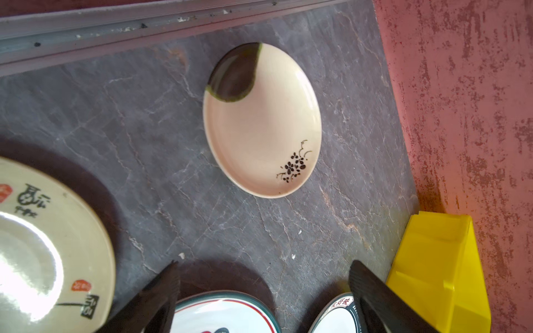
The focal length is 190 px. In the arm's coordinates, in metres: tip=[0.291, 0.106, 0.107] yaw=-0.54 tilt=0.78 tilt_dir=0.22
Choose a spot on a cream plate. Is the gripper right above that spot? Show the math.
Cream plate: at (42, 254)
Going straight down, the gripper lands at: (203, 226)
Error right in the image ≈ -0.100 m
Error up in the image ≈ 0.000 m
Image right, in the arm's axes = (cos(yaw), sin(yaw)) = (cos(-0.54), sin(-0.54)) = (0.858, -0.514)
Image up, in the arm's axes = (-sin(yaw), cos(yaw)) = (0.514, 0.858)
Move = error right · image right + error up · image up = -0.100 · (0.858, -0.514) + 0.000 · (0.514, 0.858) = (-0.086, 0.051) m
Target = tip + move = (0.291, 0.106) + (-0.086, 0.051) = (0.205, 0.157) m
Distance to move = √((-0.086)² + 0.051²) = 0.100 m
Lined up (within 0.02 m)? 0.100 ≥ 0.02, so no
